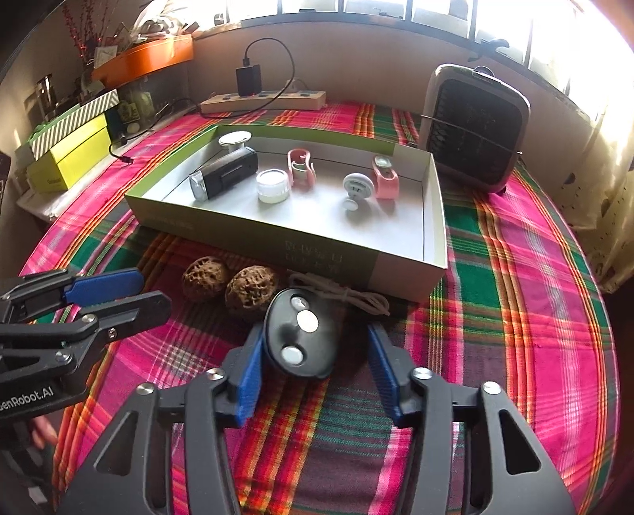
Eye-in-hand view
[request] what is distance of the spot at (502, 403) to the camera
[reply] Maybe 5 centimetres.
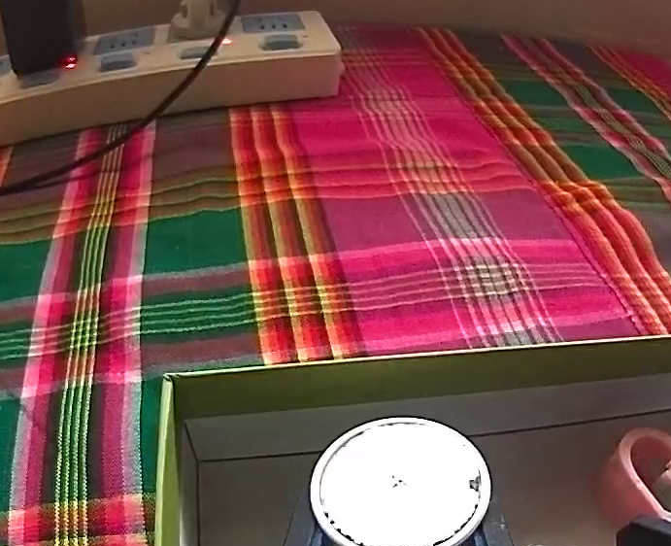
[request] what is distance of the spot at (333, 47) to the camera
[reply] Maybe 29 centimetres.
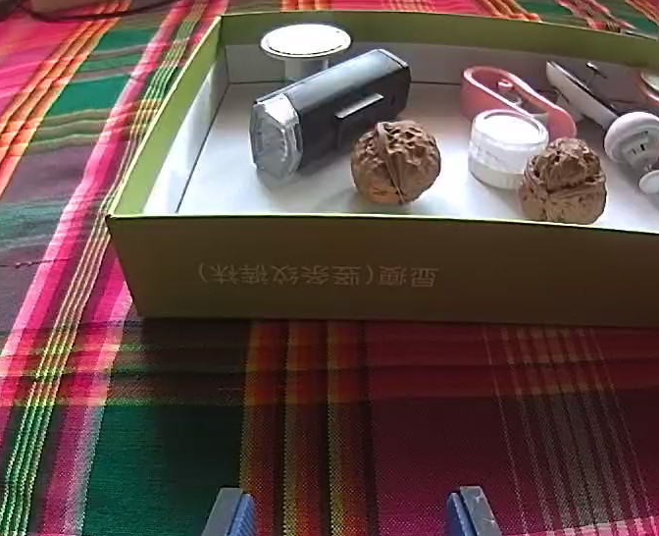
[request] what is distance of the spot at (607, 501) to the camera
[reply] Maybe 12 centimetres.
